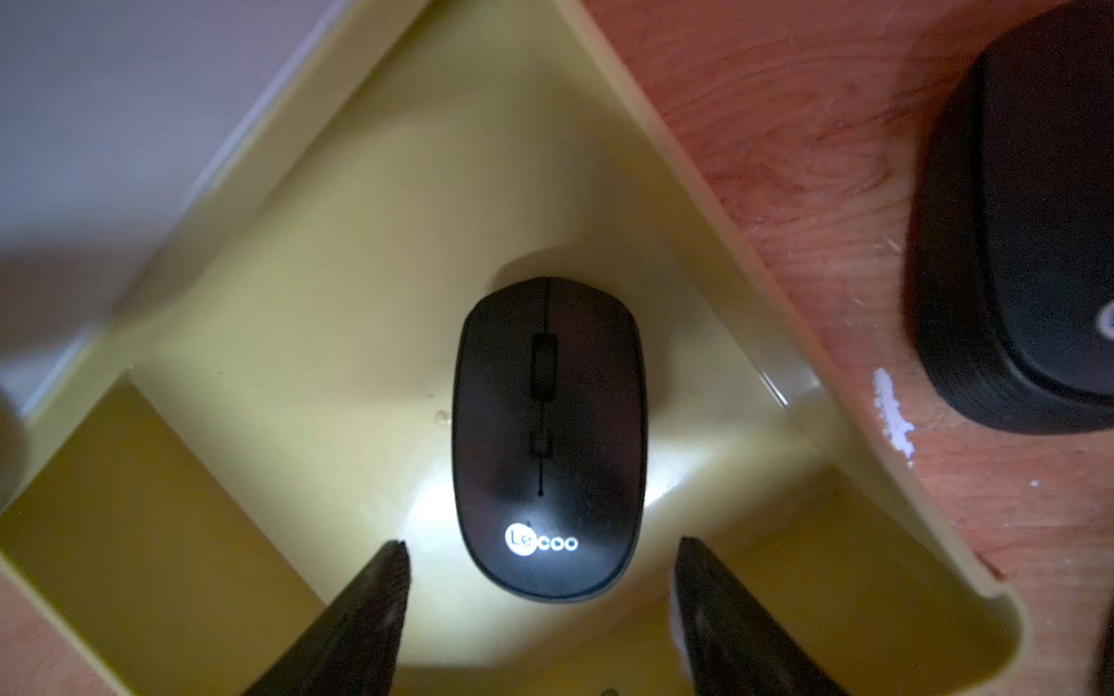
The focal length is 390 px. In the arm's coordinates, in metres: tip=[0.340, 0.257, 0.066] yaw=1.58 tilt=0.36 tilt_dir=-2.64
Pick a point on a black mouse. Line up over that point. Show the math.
Black mouse: at (549, 439)
Going straight down, the gripper lands at: (555, 538)
Gap right in the image ≈ -0.003 m
Gap up in the image ≈ 0.024 m
Image right, in the arm's axes = (cos(yaw), sin(yaw)) = (cos(1.58), sin(1.58)) = (-0.009, 1.000)
Image up, in the arm's axes = (-sin(yaw), cos(yaw)) = (-1.000, -0.009)
Move = gap right × image right + gap up × image up = -0.003 × (-0.009, 1.000) + 0.024 × (-1.000, -0.009) = (-0.024, -0.003) m
New position = tip + move = (0.340, 0.257) + (-0.024, -0.003) = (0.316, 0.254) m
Length of the move = √((-0.024)² + (-0.003)²) = 0.024 m
Already lined up (within 0.02 m)? 0.024 ≥ 0.02, so no
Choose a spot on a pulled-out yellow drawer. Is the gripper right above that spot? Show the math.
Pulled-out yellow drawer: at (288, 372)
Going straight down, the gripper lands at: (555, 538)
Gap right in the image ≈ -0.110 m
Gap up in the image ≈ 0.031 m
Image right, in the arm's axes = (cos(yaw), sin(yaw)) = (cos(1.58), sin(1.58)) = (-0.009, 1.000)
Image up, in the arm's axes = (-sin(yaw), cos(yaw)) = (-1.000, -0.009)
Move = gap right × image right + gap up × image up = -0.110 × (-0.009, 1.000) + 0.031 × (-1.000, -0.009) = (-0.030, -0.110) m
New position = tip + move = (0.340, 0.257) + (-0.030, -0.110) = (0.310, 0.147) m
Length of the move = √((-0.030)² + (-0.110)²) = 0.114 m
Lined up (within 0.02 m)? 0.114 ≥ 0.02, so no
